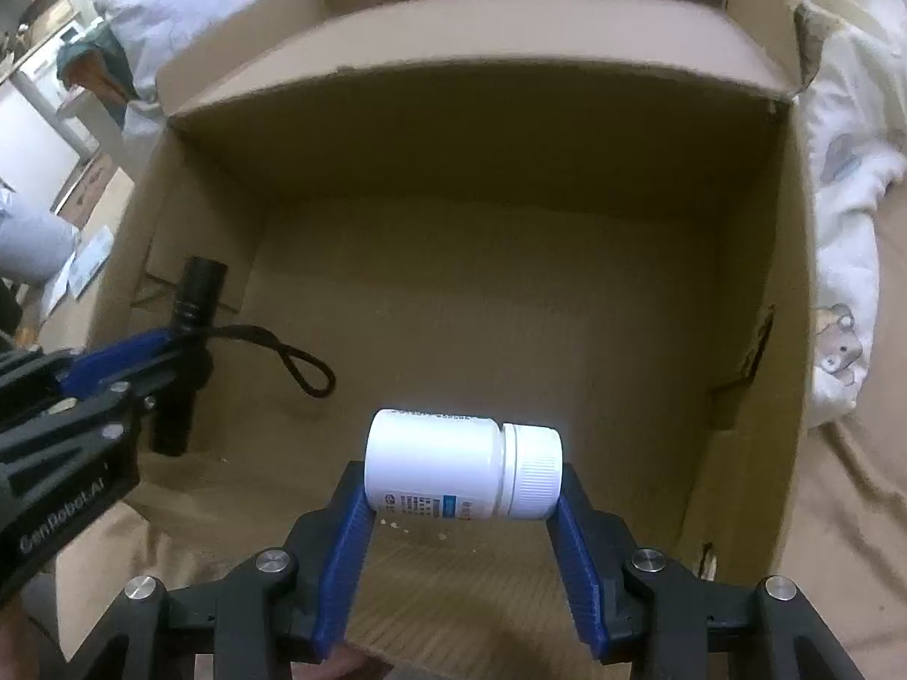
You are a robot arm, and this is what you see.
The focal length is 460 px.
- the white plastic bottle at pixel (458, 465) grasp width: 0.024 m.
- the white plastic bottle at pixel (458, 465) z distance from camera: 0.099 m.
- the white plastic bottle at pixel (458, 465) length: 0.045 m.
